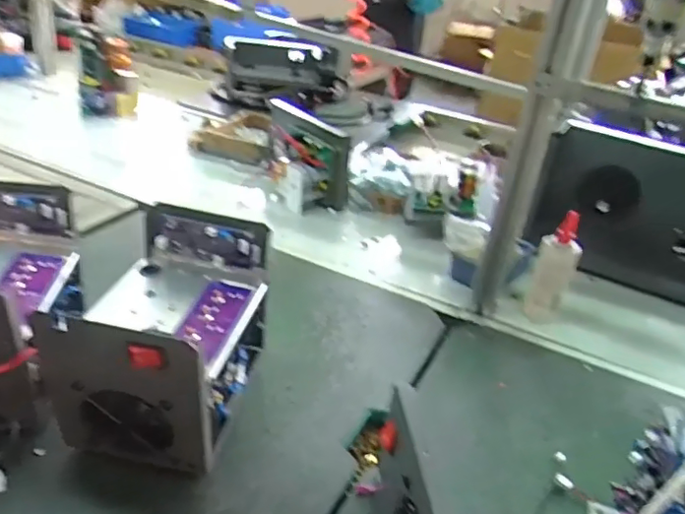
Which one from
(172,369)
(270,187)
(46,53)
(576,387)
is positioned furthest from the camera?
(46,53)

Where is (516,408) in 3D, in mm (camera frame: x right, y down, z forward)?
(216, 188, 724)

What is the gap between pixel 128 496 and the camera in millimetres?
557

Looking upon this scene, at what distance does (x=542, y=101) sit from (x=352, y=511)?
1.702ft

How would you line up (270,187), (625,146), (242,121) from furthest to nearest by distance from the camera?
(242,121)
(270,187)
(625,146)

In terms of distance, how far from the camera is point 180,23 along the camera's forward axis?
91.59 inches

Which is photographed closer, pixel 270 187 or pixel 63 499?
pixel 63 499

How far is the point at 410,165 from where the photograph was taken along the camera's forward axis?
117.7 centimetres

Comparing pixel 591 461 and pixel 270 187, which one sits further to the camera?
pixel 270 187

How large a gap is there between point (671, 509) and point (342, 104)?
1463mm

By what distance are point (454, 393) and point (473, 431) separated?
0.057 meters

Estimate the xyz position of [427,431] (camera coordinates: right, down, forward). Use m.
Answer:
(0.104, 0.214, 0.714)

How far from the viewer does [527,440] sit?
2.240 feet

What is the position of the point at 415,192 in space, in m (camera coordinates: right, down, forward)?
(0.136, -0.119, 1.080)

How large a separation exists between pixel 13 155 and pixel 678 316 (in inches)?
49.20

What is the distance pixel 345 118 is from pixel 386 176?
0.581m

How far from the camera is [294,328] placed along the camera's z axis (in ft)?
2.720

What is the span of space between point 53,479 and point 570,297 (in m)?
0.842

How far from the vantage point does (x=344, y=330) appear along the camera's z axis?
830 mm

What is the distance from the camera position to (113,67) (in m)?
1.474

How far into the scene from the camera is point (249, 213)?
1.171 m

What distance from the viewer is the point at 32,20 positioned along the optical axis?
1.675 metres

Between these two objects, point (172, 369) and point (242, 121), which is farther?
point (242, 121)
